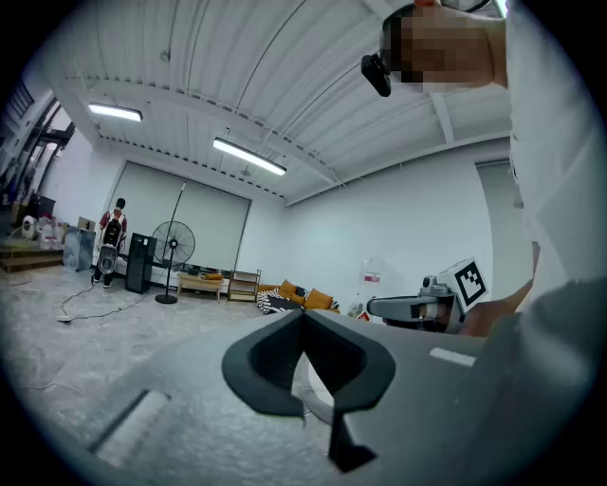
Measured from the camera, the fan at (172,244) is 7 feet away.
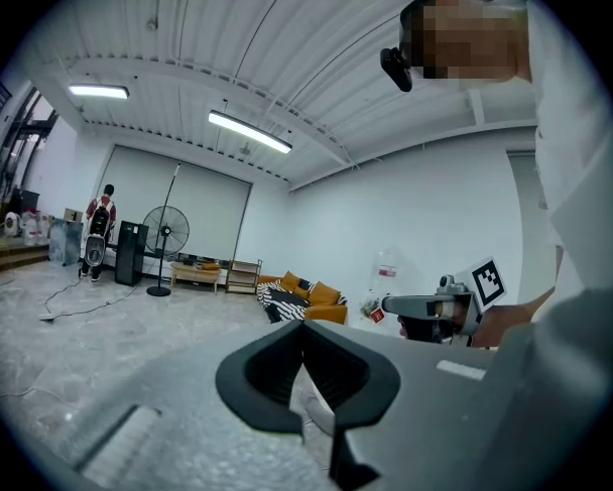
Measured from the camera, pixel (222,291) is 10 feet away.
